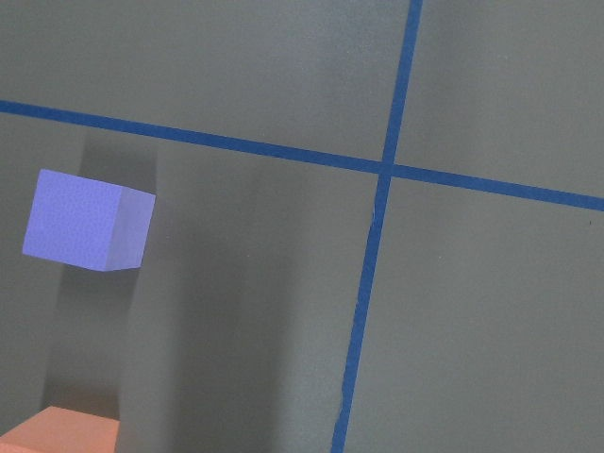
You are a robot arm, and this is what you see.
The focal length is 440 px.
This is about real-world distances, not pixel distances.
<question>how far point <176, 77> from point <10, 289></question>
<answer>224 mm</answer>
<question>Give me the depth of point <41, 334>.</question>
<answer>361 mm</answer>
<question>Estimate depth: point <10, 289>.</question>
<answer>363 mm</answer>
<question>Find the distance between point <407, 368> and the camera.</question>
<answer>347 mm</answer>
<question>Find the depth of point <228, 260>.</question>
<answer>355 mm</answer>
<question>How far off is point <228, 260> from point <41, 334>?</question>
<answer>168 mm</answer>
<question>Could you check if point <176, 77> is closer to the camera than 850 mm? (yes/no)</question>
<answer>yes</answer>
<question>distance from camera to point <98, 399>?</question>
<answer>358 mm</answer>
